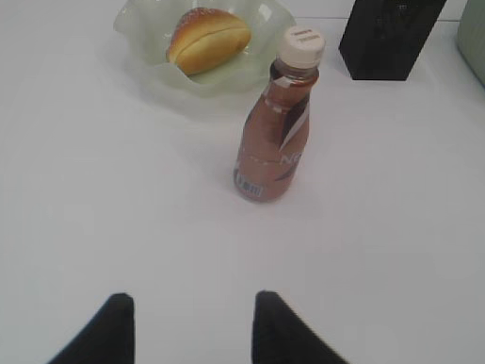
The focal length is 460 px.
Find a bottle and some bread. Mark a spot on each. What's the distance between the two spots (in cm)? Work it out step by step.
Bottle: at (275, 130), depth ≈ 37.6 cm
Bread: at (208, 36), depth ≈ 53.7 cm
Difference across the image ≈ 14.2 cm
Depth difference = 53.7 - 37.6 = 16.1 cm
Distance = √(difference across the image² + depth difference²) = √(14.2² + 16.1²) = 21.5 cm
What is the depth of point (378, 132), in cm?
52.1
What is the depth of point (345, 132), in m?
0.516
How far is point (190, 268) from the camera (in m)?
0.391
